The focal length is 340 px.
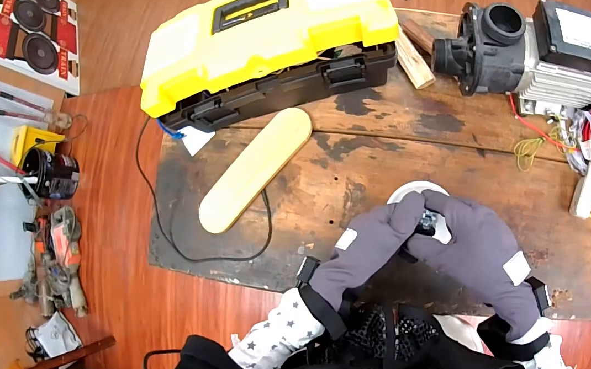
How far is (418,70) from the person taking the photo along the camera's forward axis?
0.567 m

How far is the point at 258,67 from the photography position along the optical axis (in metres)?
0.461

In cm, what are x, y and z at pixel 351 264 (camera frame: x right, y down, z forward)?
(6.4, 9.3, 38.3)

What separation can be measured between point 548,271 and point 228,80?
0.645 meters

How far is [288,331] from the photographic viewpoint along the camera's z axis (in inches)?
14.21

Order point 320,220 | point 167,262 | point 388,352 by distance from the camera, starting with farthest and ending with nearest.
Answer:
point 167,262 > point 320,220 > point 388,352

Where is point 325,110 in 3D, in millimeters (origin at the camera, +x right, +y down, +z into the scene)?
(54, -140, 630)

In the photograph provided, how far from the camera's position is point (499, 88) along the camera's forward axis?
1.376 ft

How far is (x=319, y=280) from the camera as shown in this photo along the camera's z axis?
389 mm

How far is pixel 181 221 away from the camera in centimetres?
68.2

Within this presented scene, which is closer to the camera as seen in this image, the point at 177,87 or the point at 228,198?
the point at 177,87

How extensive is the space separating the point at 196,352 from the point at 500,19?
58.0 centimetres

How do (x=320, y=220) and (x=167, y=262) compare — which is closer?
(x=320, y=220)

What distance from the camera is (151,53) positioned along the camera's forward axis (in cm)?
50.8

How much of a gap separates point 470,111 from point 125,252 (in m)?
1.730

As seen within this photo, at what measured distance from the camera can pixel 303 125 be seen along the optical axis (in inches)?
24.42

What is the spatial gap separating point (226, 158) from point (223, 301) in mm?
1003

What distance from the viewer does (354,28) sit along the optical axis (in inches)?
16.53

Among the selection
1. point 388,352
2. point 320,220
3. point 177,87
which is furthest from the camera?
point 320,220

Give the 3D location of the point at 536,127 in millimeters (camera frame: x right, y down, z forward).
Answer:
(439, -121, 509)

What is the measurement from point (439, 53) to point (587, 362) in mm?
1701

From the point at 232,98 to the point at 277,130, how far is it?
5.02 inches
